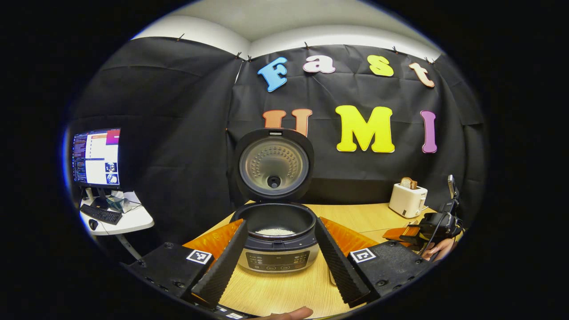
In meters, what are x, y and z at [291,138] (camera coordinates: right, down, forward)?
(0.020, -0.063, 0.342)

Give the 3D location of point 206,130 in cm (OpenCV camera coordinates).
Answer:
(-51.7, -23.5, 81.7)

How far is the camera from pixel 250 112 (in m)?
0.907

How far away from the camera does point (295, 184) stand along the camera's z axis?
0.407 metres

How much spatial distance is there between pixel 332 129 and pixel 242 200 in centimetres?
80.4

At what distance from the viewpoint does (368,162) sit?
669 millimetres

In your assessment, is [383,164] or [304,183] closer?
[304,183]

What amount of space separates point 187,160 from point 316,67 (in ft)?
3.592

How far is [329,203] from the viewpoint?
76.9 centimetres

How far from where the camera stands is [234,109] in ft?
3.049

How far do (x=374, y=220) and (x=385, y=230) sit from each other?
107 mm

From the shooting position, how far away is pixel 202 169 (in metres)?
0.809

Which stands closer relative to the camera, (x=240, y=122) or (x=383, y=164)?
(x=383, y=164)

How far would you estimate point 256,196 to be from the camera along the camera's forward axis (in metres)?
0.404

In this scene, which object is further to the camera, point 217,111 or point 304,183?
point 217,111

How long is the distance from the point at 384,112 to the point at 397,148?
23.9 cm

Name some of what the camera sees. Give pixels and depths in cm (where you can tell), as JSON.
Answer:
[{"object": "little white rice", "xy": [275, 231], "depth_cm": 38.5}, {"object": "white toaster", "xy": [407, 200]}, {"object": "desk", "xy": [275, 293]}]

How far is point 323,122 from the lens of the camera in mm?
756
